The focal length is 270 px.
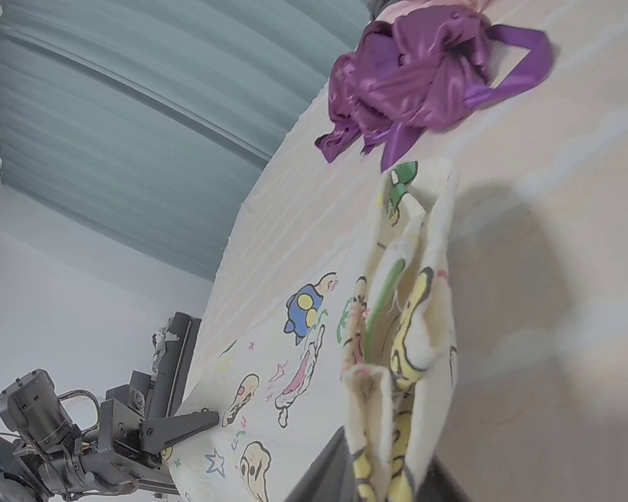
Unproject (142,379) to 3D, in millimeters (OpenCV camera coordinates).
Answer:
(-1486, 1012, 1976)

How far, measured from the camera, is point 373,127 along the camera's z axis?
28.5 cm

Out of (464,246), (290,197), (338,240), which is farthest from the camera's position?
(290,197)

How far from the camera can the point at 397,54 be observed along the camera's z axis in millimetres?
204

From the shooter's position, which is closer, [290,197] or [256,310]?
[256,310]

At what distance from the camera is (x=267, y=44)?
1227mm

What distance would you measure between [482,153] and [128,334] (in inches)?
120.68

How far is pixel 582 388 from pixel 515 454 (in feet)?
0.118

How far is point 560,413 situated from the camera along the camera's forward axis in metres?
0.058

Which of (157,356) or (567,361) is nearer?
(567,361)

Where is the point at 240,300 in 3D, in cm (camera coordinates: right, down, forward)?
(-16.2, 10.4, 58.3)

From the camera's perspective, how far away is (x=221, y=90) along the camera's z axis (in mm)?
1419

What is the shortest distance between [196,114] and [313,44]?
78.2 centimetres

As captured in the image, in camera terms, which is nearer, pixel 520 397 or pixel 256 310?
pixel 520 397

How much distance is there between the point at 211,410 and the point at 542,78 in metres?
0.357

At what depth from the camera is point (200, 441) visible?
191 millimetres

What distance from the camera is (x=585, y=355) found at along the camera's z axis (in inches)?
2.35

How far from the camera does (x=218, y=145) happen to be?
1.680 meters

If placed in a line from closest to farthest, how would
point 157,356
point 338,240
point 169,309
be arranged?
point 338,240
point 157,356
point 169,309

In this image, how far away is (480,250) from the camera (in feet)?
0.402

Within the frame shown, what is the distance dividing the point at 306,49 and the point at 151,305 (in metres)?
2.397

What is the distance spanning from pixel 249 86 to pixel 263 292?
1.392 metres

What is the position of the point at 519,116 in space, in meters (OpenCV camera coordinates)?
(0.124, -0.090, 0.132)
